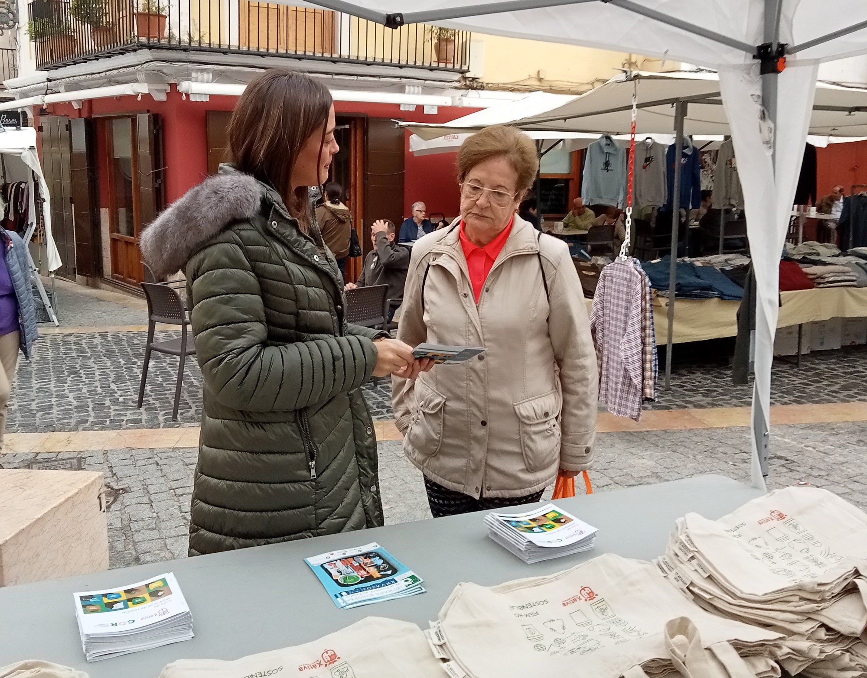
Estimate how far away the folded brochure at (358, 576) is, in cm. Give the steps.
Edges: (304, 560), (425, 591)
Actual size ≈ 28.5 cm
Size in the image = sqrt((425 - 304)^2 + (591 - 560)^2) = 125 px
Focal length ≈ 810 px
Depth = focal length * actual size / size in the image = 810 * 28.5 / 125 = 184.7 cm
